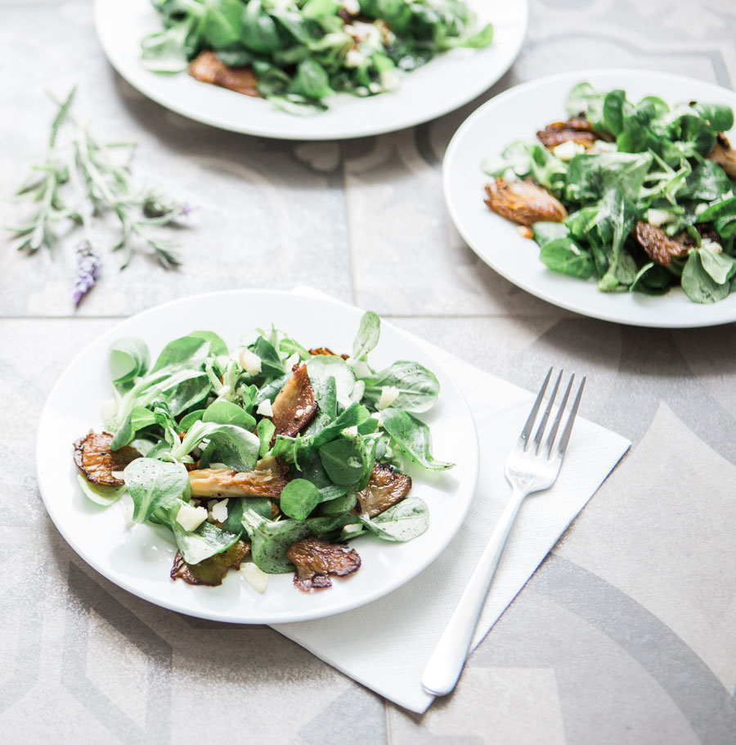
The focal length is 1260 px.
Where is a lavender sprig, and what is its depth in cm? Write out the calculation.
Position in the image: (94, 198)
Endpoints: (47, 155), (171, 267)
Span in the image = √((171 - 47)² + (267 - 155)²) = 167 px
Real span ≈ 11.9 cm
Depth = focal length × real span / span in the image = 1260 × 11.9 / 167 = 89.8 cm
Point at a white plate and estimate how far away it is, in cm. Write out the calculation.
Position in the image: (158, 552)
Endpoints: (37, 457), (475, 470)
Span in the image = √((475 - 37)² + (470 - 457)²) = 438 px
Real span ≈ 23.3 cm
Depth = focal length × real span / span in the image = 1260 × 23.3 / 438 = 67.0 cm
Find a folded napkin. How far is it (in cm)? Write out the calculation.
Position in the image: (440, 587)
Endpoints: (361, 682), (577, 420)
Span in the image = √((577 - 361)² + (682 - 420)²) = 340 px
Real span ≈ 18.3 cm
Depth = focal length × real span / span in the image = 1260 × 18.3 / 340 = 67.8 cm
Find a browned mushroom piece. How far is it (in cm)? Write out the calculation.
Position in the image: (240, 480)
Endpoints: (190, 484), (288, 477)
Span in the image = √((288 - 190)² + (484 - 477)²) = 98 px
Real span ≈ 5.1 cm
Depth = focal length × real span / span in the image = 1260 × 5.1 / 98 = 65.6 cm
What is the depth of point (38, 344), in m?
0.809
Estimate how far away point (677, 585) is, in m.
0.686
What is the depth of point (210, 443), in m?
0.663
